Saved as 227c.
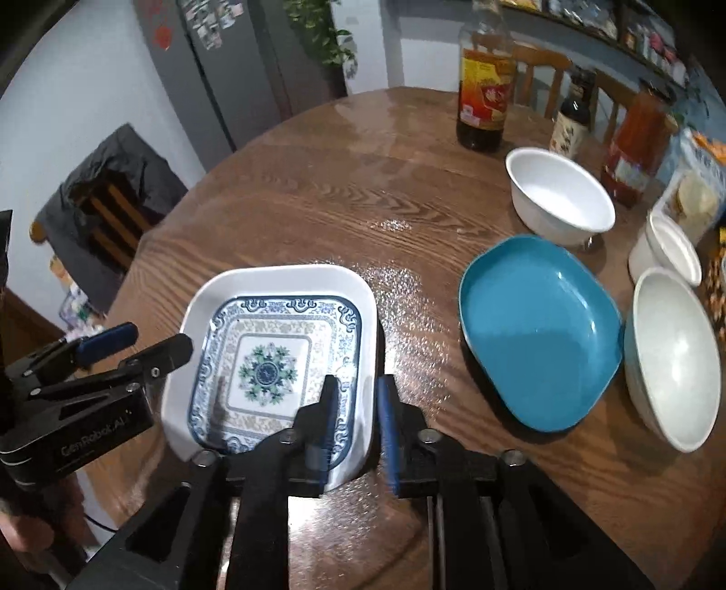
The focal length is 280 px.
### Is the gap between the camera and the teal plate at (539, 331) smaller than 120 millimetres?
No.

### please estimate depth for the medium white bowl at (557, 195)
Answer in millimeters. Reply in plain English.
Approximately 224 millimetres.

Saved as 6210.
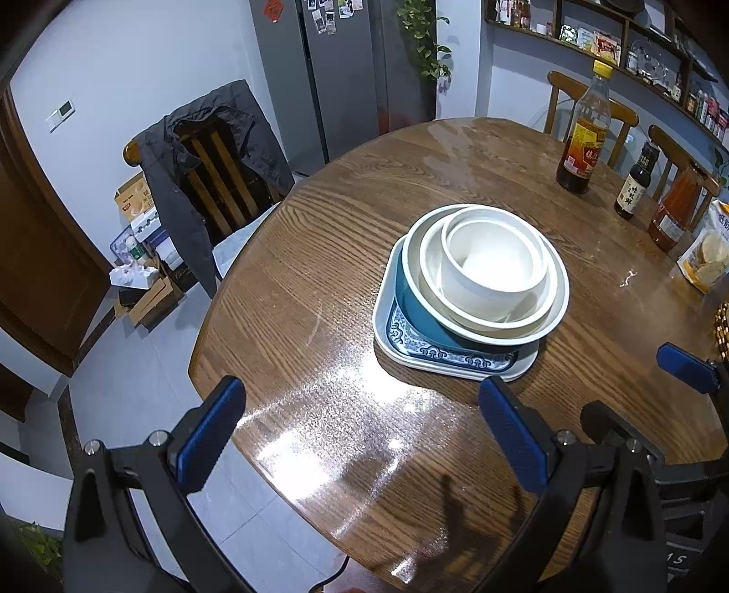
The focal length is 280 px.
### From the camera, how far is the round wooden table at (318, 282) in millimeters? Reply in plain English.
291 millimetres or so.

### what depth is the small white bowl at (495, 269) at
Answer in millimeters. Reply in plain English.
Roughly 225 millimetres.

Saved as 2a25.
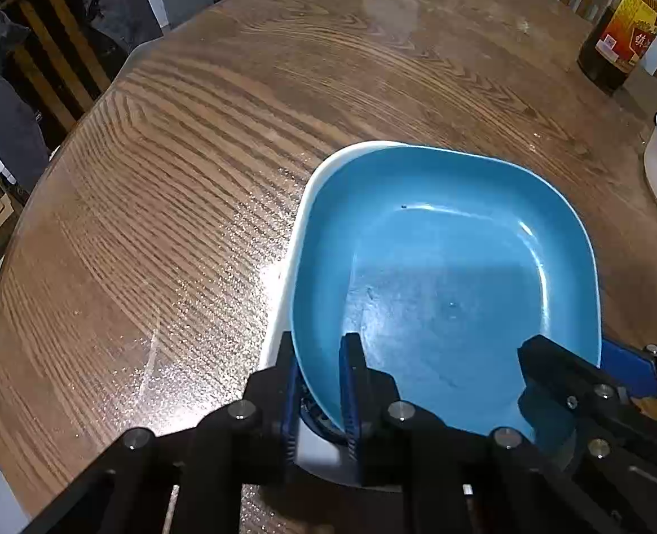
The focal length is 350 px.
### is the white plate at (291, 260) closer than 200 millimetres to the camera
Yes.

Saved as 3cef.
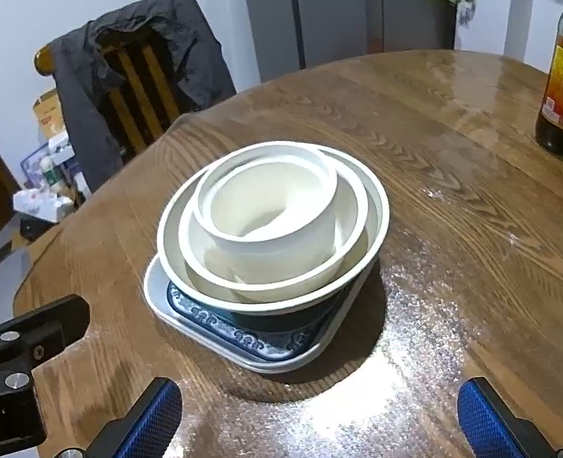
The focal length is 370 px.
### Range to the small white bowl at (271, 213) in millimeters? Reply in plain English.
About 262 millimetres.

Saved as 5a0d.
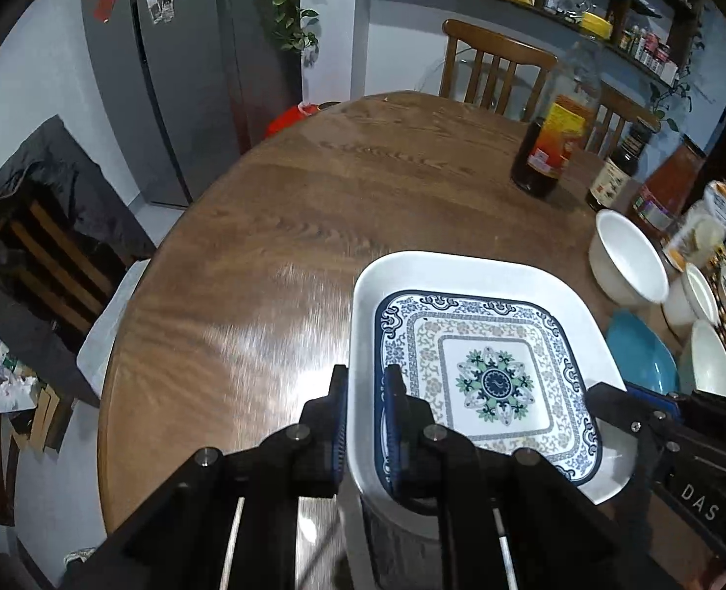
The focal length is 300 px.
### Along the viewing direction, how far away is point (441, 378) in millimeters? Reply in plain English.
Maybe 135 millimetres.

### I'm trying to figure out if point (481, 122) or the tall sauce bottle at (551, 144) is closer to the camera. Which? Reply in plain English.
The tall sauce bottle at (551, 144), by the look of it.

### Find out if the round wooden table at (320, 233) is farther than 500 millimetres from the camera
No.

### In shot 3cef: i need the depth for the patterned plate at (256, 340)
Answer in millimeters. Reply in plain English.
That's 228 millimetres.

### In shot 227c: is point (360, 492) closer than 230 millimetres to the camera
Yes.

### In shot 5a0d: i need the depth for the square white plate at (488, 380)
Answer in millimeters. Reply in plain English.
About 135 millimetres from the camera.

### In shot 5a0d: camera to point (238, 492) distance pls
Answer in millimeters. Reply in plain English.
66 millimetres, roughly.

